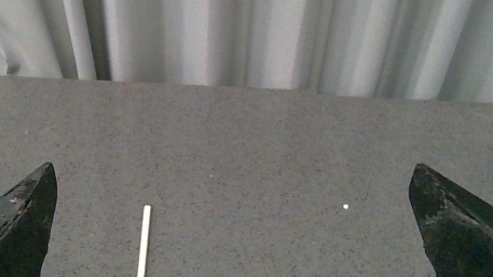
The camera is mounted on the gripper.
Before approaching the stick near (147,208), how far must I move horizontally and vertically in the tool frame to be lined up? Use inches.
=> left: 2.1 inches, then down: 11.1 inches
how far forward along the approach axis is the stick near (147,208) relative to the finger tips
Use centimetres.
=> roughly 25.4 centimetres
